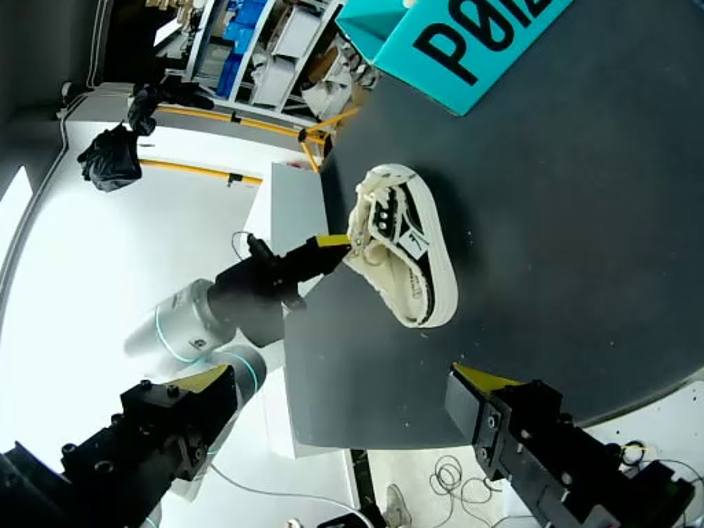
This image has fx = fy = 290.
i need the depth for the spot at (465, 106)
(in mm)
approx. 332 mm
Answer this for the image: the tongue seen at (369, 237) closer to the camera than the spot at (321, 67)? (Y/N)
Y
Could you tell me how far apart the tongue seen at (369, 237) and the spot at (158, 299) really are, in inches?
approx. 64.3 in
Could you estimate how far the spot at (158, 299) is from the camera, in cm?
approx. 146.3 cm
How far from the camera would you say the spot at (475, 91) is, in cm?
approx. 31.0 cm
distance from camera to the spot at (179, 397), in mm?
approx. 69 mm
